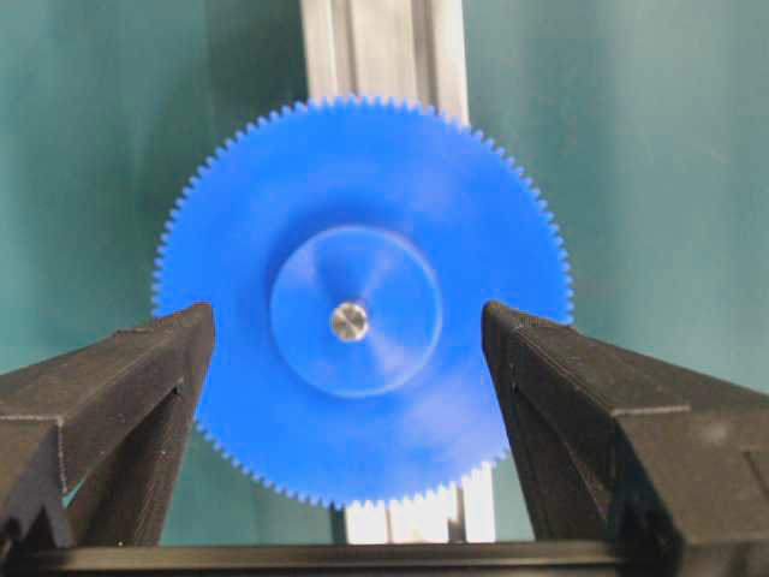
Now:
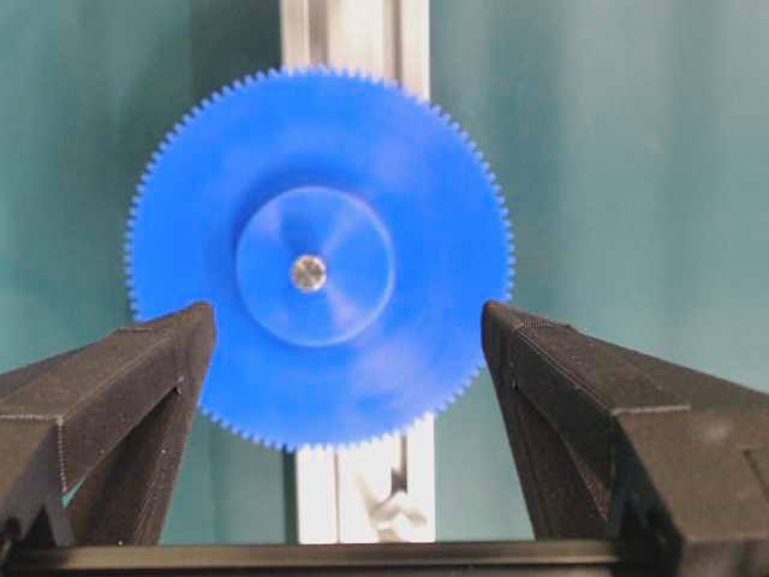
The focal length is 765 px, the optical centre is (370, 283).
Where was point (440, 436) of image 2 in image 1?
[498, 483]
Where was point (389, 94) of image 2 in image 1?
[427, 121]
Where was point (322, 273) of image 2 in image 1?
[364, 321]
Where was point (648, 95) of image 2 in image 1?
[708, 103]
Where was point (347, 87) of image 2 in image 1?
[381, 116]
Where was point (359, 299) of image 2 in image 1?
[406, 347]
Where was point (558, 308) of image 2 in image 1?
[620, 339]
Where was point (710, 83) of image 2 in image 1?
out of view
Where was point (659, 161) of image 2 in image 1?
[724, 174]
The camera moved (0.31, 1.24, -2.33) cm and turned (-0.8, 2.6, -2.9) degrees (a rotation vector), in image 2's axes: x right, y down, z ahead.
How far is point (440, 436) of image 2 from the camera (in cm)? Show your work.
In image 1: (498, 483)
Lens distortion: small
Corrected for the turn = (498, 483) rotated by (0.8, -2.6, 2.9) degrees = (452, 476)
Disparity in y = 476 − 436 = 40 px
Pixels from centre = 476 − 283 = 193 px
Depth = (focal length × move down − pixels from centre × move ahead) / disparity = (765 × 1.24 − 193 × (-2.33)) / 40 = (948.6 − (-449.69)) / 40 = 1398.29 / 40 = 35.0 cm
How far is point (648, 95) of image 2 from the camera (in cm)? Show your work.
In image 1: (708, 103)
Lens distortion: small
Corrected for the turn = (708, 103) rotated by (0.8, -2.6, 2.9) degrees = (677, 111)
Disparity in x = 677 − 648 = 29 px
Pixels from centre = 677 − 370 = 307 px
Depth = (focal length × move right − pixels from centre × move ahead) / disparity = (765 × 0.31 − 307 × (-2.33)) / 29 = (237.15 − (-715.31)) / 29 = 952.46 / 29 = 32.8 cm
